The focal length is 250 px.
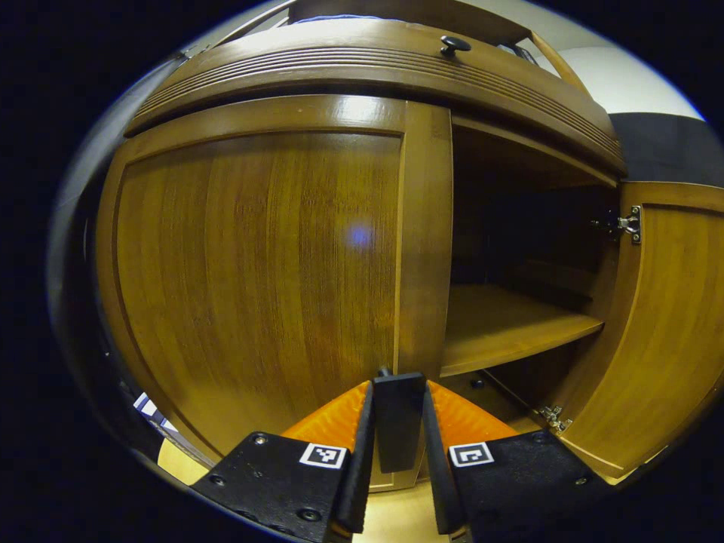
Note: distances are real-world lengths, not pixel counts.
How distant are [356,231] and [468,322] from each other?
0.206 metres

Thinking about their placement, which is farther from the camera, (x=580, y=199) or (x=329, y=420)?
(x=580, y=199)

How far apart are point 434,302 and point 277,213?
0.359ft

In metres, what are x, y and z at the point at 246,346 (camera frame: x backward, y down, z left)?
(-0.135, 0.053, 0.076)

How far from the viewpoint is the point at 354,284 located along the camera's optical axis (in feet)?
0.448

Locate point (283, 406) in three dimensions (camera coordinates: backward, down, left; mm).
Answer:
(-148, 111, 63)

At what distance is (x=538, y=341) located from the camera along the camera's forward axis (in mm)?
188

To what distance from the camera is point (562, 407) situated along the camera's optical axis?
22.9cm

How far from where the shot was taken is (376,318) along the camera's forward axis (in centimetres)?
14.3

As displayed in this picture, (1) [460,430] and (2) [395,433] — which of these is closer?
(1) [460,430]

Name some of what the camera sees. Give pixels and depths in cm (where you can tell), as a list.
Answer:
- dark handle (400, 421)
- shelf (506, 324): 24.1 cm
- dark knob (454, 44)

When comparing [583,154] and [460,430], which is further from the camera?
[583,154]

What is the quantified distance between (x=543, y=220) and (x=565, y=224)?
0.051m

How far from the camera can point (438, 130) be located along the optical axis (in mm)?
117

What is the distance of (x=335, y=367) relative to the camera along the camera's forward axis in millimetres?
146

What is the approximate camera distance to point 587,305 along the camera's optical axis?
22.2cm

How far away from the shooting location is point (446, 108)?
11.4 cm

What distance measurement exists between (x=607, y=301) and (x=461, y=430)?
11.59 inches
